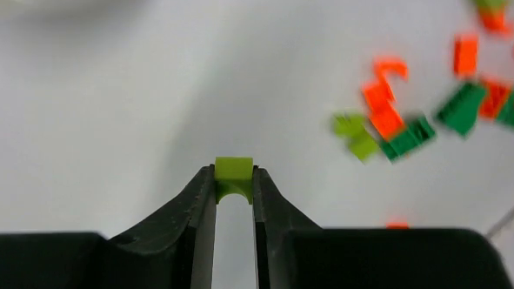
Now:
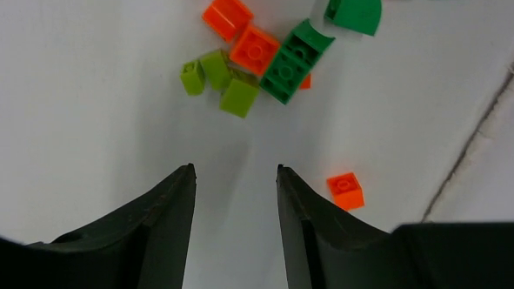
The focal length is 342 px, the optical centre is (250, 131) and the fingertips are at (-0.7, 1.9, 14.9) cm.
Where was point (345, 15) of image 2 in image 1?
[454, 121]
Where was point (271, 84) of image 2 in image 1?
[390, 147]
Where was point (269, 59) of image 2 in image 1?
[395, 132]
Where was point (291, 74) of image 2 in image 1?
[407, 145]
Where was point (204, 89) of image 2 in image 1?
[344, 134]
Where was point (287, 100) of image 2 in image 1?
[394, 161]
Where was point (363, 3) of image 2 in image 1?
[464, 117]
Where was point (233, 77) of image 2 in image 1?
[365, 134]
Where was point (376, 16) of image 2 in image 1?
[470, 127]
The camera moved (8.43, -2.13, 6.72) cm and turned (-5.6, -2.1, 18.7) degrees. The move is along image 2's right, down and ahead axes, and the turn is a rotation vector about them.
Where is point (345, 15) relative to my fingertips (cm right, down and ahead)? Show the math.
Match in image 1: (454, 121)
Lens distortion: small
Corrected for the turn = (454, 121) rotated by (5.6, 2.1, -18.7) degrees = (455, 17)
Shift in x = 455 - 345 = 110 px
Pixels from centre = 455 - 250 = 205 px
Depth = (focal length * move right - pixels from centre * move ahead) / shift = (342 * 8.43 - 205 * 6.72) / 110 = (2883.06 - 1377.6) / 110 = 1505.46 / 110 = 13.7 cm
Right of the camera = (x - centre x) * depth / focal length = (345 - 250) * 13.7 / 342 = 3.8 cm
Down from the camera = (y - centre y) * depth / focal length = (15 - 131) * 13.7 / 342 = -4.6 cm
From the fingertips = (right, down, depth) - fingertips = (3.8, -4.6, 13.7) - (-0.7, 1.9, 14.9) = (4.5, -6.5, -1.2) cm
Would closing now pinch that exact spot? no
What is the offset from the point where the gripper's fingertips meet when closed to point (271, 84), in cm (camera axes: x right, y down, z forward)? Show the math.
Match in image 1: (390, 147)
Lens distortion: small
Corrected for the turn = (390, 147) rotated by (5.6, 2.1, -18.7) degrees = (398, 65)
Shift in x = 398 - 271 = 127 px
Pixels from centre = 398 - 250 = 148 px
Depth = (focal length * move right - pixels from centre * move ahead) / shift = (342 * 8.43 - 148 * 6.72) / 127 = (2883.06 - 994.56) / 127 = 1888.5 / 127 = 14.9 cm
Right of the camera = (x - centre x) * depth / focal length = (271 - 250) * 14.9 / 342 = 0.9 cm
Down from the camera = (y - centre y) * depth / focal length = (84 - 131) * 14.9 / 342 = -2.0 cm
From the fingertips = (right, down, depth) - fingertips = (0.9, -2.0, 14.9) - (-0.7, 1.9, 14.9) = (1.6, -3.9, 0.0) cm
Would closing now pinch that exact spot? no
